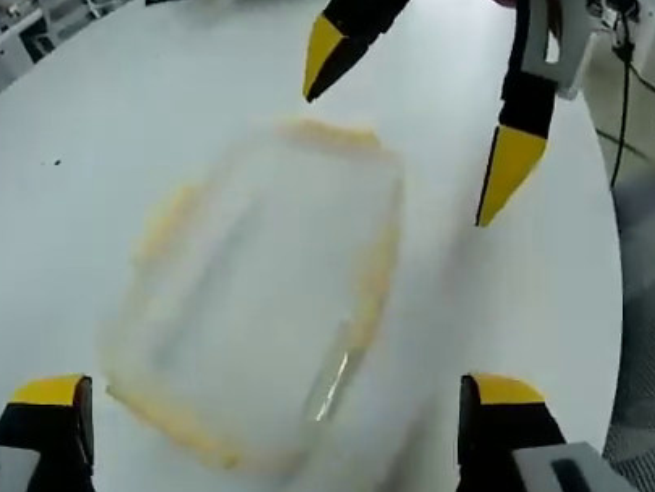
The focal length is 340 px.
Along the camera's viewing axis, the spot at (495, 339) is 19 centimetres out.
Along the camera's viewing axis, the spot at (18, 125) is 39 centimetres out.
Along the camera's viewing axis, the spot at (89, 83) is 42 centimetres out.
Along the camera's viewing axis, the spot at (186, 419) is 17 centimetres out.
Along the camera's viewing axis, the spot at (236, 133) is 30 centimetres out.
